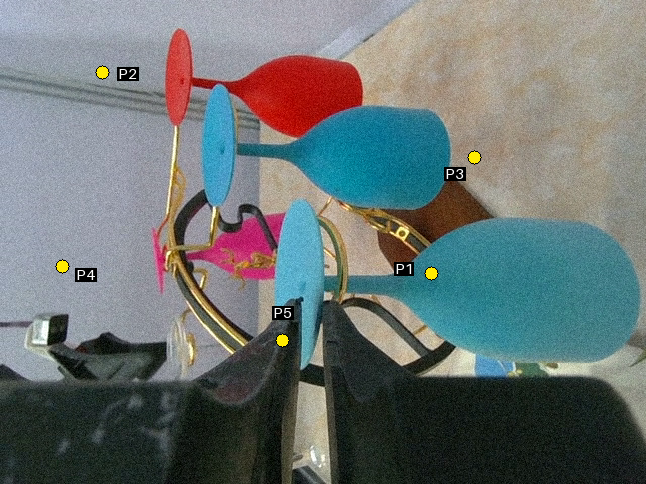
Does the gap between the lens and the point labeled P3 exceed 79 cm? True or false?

false

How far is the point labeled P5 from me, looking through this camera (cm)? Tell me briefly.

Approximately 9.9 cm.

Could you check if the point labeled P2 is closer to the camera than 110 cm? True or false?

true

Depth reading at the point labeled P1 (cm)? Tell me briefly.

18.9 cm or so.

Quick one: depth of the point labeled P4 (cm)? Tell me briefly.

Close to 78.9 cm.

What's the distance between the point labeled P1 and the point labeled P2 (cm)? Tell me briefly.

80.5 cm or so.

